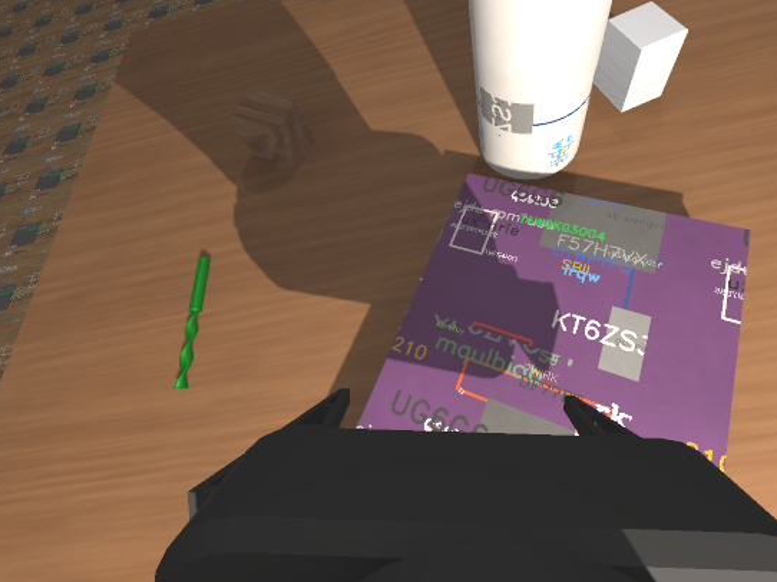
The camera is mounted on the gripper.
Camera view: the can at (538, 40) left or right of the gripper?

Right.

For the next grasp on the book, shift left or shift right?

Right.

Which way and how far, on each of its three axes, should the hand travel to reach the drill bit (cm)? A rough figure will do.

Left by 17 centimeters / up by 0 centimeters / forward by 10 centimeters.

